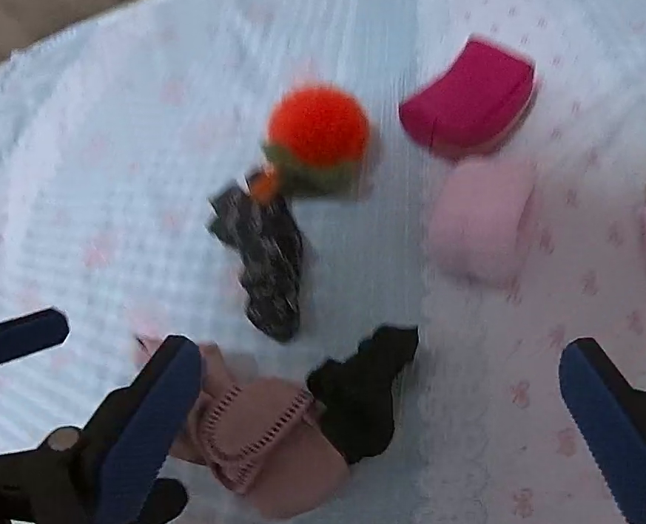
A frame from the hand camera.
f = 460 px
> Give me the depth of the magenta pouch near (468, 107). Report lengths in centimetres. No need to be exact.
28 cm
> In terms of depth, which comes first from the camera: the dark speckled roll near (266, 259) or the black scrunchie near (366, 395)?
the black scrunchie
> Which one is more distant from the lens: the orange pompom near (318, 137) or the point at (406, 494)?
the orange pompom near (318, 137)
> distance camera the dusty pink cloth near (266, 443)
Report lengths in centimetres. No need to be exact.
22 cm
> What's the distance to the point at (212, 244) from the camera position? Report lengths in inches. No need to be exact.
13 in
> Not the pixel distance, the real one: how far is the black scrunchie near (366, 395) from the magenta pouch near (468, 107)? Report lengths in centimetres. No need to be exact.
20 cm
